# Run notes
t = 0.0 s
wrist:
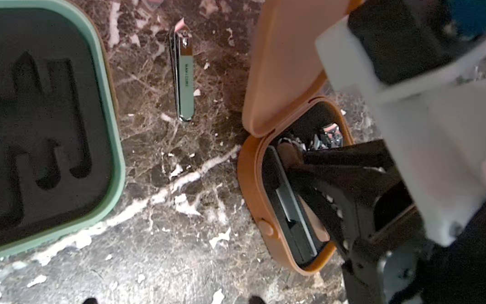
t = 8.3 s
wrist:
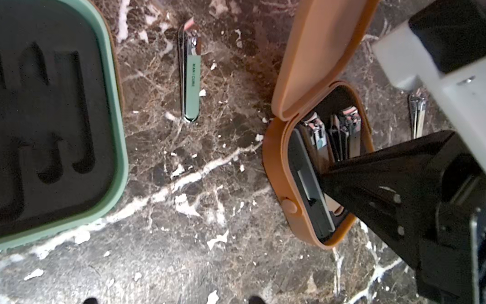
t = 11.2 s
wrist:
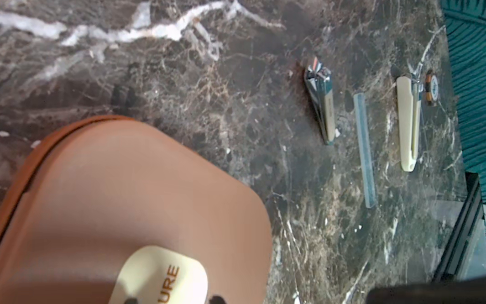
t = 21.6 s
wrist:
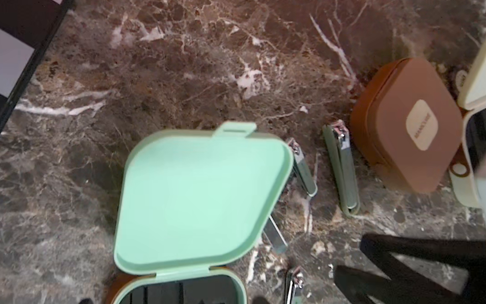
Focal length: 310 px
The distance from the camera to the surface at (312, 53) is 31.6 cm.
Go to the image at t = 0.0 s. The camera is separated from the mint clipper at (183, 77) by 18.9 cm.
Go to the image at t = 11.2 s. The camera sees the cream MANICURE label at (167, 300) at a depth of 10.3 cm.
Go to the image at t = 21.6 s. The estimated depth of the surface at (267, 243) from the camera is 28.6 cm.
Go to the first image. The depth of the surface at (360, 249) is 14.1 cm.
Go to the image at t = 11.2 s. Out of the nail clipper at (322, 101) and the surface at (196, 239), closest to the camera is the surface at (196, 239).
